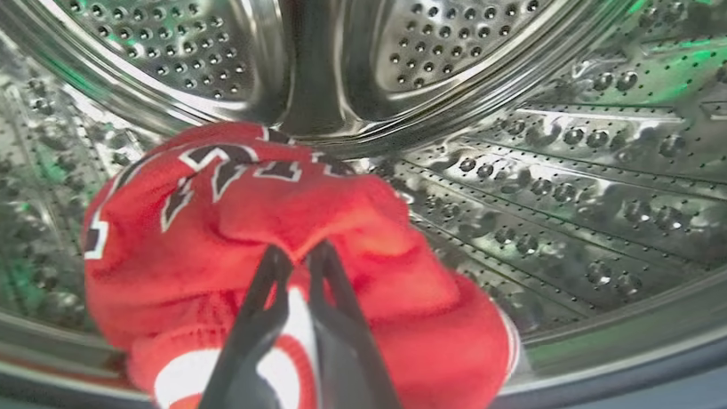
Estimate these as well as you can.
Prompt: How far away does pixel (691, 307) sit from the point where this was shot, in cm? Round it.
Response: 18

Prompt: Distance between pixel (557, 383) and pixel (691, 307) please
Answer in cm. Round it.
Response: 6

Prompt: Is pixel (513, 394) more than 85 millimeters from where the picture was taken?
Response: Yep

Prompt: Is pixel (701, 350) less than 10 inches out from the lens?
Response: Yep

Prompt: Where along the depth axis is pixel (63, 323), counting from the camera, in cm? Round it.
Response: 16

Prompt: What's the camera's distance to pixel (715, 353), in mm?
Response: 163

